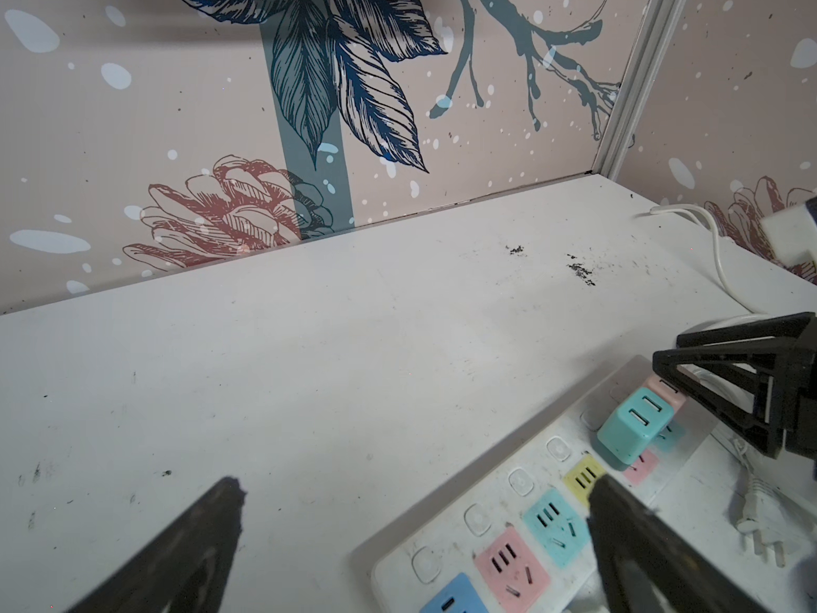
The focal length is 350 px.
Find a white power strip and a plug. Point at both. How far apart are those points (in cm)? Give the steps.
White power strip: at (480, 548), depth ≈ 22.3 cm
Plug: at (644, 412), depth ≈ 24.5 cm
Difference in the image plane ≈ 13.8 cm
Depth difference = 24.5 − 22.3 = 2.2 cm
Straight-line distance = √(difference in the image plane² + depth difference²) = √(13.8² + 2.2²) = 14.0 cm
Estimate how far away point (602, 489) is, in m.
0.089
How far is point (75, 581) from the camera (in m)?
0.228
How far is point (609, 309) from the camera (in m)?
0.436
